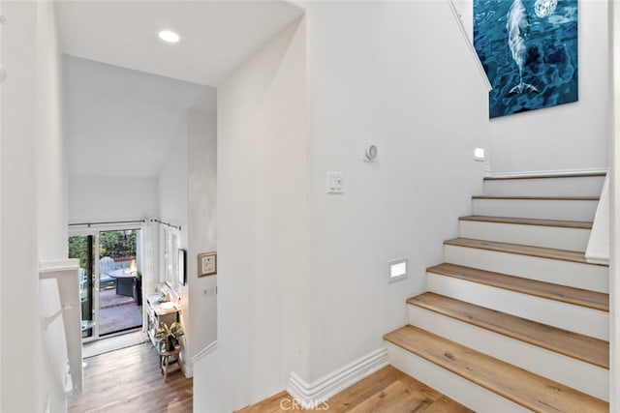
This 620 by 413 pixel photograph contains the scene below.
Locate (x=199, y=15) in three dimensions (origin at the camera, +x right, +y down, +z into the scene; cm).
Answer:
(-58, -99, 152)

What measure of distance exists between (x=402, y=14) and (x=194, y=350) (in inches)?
191

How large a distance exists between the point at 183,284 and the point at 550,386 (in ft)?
14.9

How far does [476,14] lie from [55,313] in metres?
4.96

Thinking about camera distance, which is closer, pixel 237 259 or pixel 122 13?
pixel 122 13

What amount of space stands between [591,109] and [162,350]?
662 cm

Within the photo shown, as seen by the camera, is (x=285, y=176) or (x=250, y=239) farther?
(x=250, y=239)

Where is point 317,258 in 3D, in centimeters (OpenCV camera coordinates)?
(4, 28, 158)

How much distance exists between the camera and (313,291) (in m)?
1.56

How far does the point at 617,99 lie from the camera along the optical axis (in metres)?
0.76

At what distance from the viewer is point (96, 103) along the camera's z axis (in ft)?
11.7

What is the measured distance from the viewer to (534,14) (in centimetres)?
324

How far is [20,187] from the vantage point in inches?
25.1

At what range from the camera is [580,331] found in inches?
59.9

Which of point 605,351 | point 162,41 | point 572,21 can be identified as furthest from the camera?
point 572,21

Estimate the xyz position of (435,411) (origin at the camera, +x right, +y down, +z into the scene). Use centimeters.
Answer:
(63, 104, 148)

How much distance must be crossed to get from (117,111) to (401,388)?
4339mm

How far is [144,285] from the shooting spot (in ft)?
20.6

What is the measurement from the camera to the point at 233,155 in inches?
91.4

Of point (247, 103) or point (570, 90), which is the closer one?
point (247, 103)

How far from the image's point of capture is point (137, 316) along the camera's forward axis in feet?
22.0

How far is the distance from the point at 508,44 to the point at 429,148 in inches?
94.3

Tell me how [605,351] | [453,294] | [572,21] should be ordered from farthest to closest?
[572,21]
[453,294]
[605,351]
